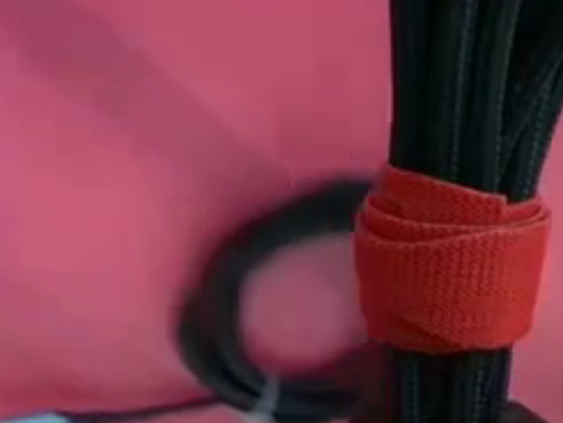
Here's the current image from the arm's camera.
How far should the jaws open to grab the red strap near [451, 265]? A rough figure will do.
2 centimetres
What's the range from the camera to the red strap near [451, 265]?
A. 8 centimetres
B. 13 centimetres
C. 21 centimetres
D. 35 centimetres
A
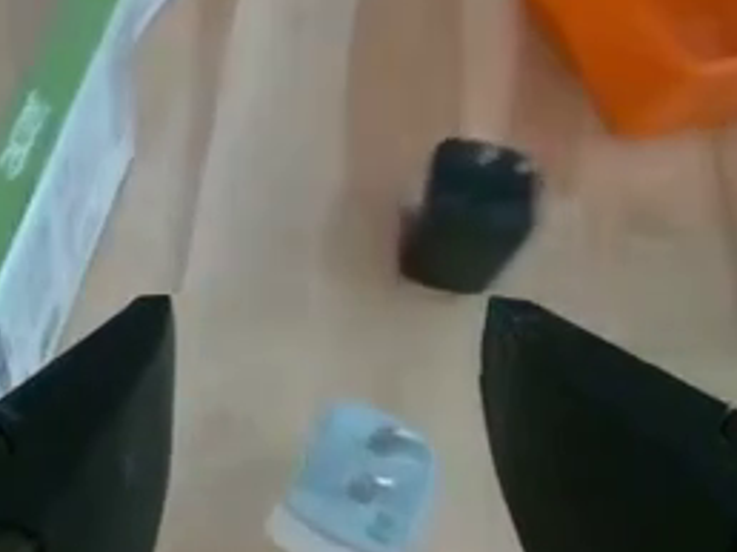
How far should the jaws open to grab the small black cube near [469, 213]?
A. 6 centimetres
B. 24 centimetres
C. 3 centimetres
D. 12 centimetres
C
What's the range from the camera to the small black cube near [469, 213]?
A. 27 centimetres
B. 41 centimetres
A
